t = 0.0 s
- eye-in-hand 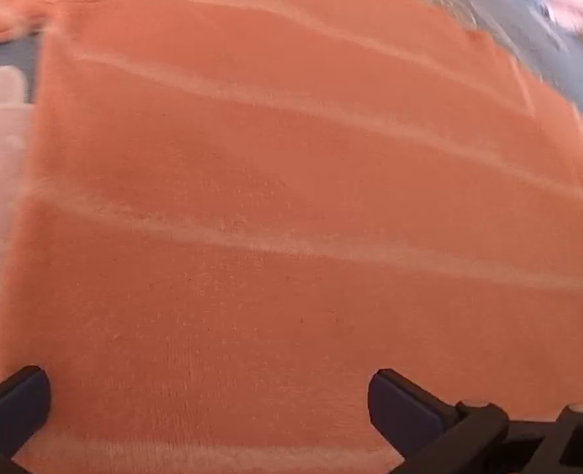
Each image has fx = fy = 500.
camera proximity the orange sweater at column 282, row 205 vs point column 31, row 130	Point column 31, row 130.
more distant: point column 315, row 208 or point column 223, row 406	Point column 315, row 208.
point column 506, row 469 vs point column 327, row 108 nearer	Point column 506, row 469.
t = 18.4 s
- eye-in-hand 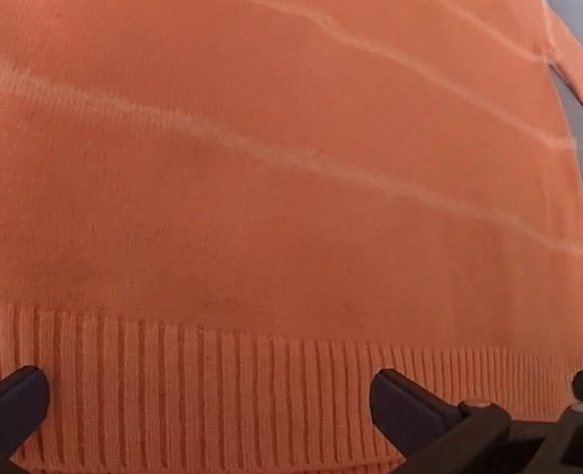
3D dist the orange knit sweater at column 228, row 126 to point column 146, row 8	2.6 inches.
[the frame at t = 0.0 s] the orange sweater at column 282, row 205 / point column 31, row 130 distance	4.4 inches.
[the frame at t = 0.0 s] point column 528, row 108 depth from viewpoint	17.2 inches.
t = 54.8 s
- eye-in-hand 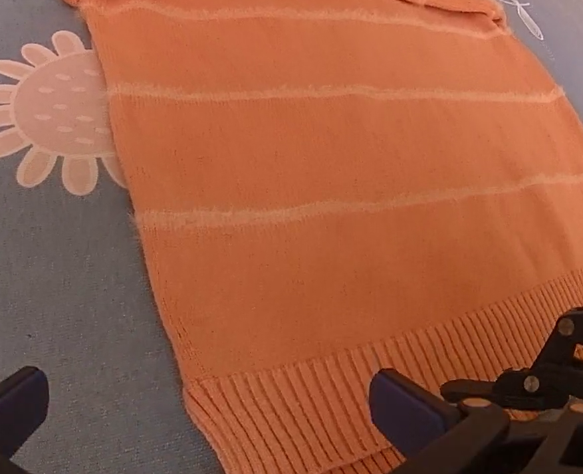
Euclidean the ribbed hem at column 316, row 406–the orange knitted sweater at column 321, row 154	5.9 inches.
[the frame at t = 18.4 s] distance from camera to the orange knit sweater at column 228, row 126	7.9 inches.
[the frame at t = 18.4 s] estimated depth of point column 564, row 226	14.1 inches.
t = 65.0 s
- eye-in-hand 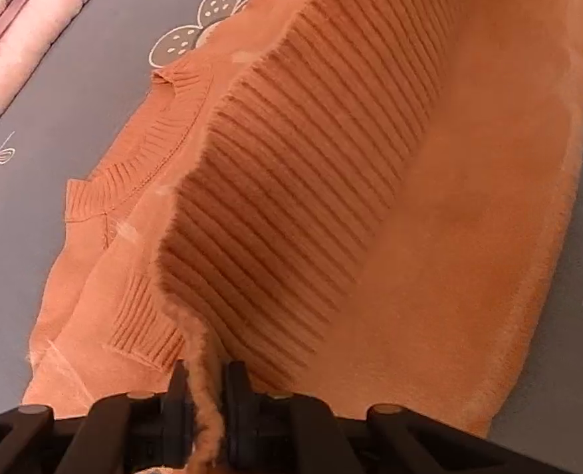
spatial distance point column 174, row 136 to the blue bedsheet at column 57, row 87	13.0 inches.
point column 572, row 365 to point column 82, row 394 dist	12.3 inches.
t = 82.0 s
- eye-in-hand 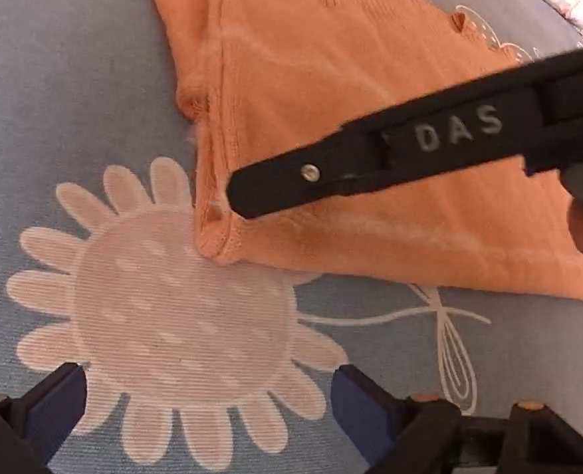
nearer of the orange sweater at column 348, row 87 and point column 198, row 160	Point column 198, row 160.
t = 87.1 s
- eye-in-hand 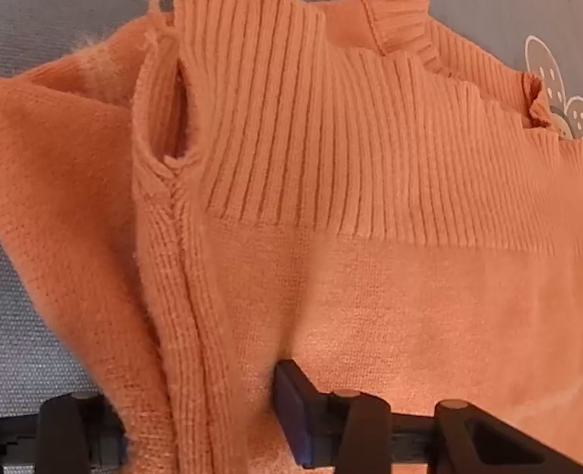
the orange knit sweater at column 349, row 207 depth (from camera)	7.0 inches.
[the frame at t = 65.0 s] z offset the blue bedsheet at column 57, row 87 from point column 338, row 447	21.1 inches.
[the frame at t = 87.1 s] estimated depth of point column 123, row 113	5.6 inches.
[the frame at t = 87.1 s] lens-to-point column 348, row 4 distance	8.6 inches.
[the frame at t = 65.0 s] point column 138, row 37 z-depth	22.5 inches.
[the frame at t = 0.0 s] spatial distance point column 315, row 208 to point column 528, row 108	12.9 inches.
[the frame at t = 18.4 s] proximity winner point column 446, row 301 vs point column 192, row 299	Point column 192, row 299.
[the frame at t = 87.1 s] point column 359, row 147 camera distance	7.4 inches.
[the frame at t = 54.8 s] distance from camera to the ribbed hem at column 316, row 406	8.6 inches.
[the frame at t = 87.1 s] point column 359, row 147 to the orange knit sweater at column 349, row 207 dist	1.0 inches.
